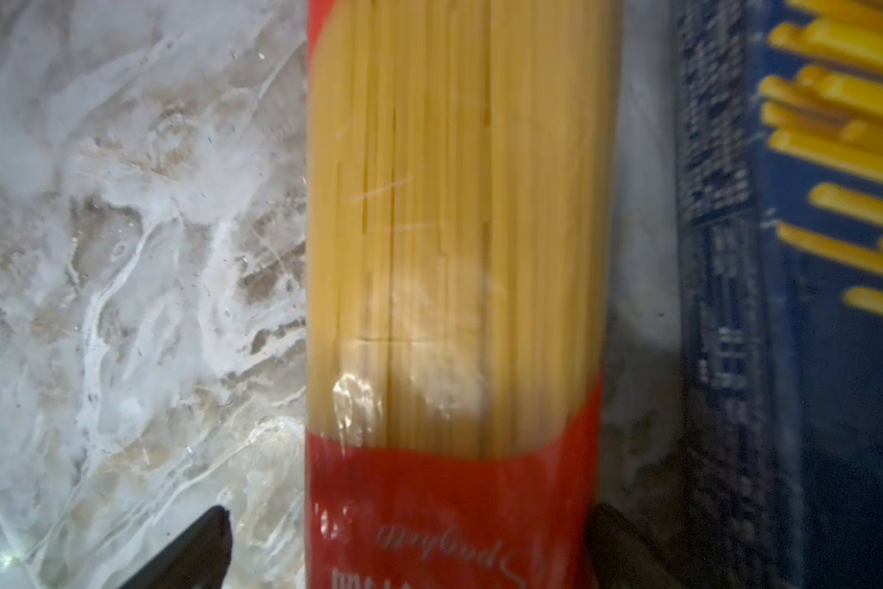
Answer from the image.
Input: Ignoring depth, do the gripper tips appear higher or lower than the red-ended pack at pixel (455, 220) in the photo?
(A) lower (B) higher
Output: (A) lower
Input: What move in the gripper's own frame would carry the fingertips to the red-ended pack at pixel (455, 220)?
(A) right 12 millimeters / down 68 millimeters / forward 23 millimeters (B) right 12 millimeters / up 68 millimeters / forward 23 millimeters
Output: (B) right 12 millimeters / up 68 millimeters / forward 23 millimeters
